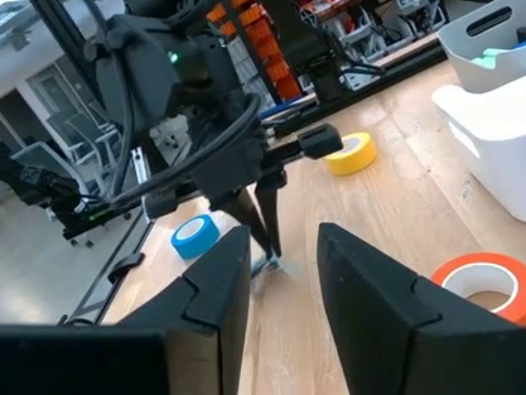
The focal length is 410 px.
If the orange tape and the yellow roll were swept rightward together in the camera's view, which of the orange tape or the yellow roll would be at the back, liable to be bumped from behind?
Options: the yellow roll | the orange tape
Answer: the yellow roll
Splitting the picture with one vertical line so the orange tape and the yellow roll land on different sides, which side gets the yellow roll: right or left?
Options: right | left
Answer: left
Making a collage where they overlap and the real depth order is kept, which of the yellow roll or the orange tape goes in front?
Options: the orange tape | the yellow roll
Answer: the orange tape
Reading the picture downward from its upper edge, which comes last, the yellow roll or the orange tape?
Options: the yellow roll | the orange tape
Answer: the orange tape
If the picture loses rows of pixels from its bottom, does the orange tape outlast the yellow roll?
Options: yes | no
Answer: no
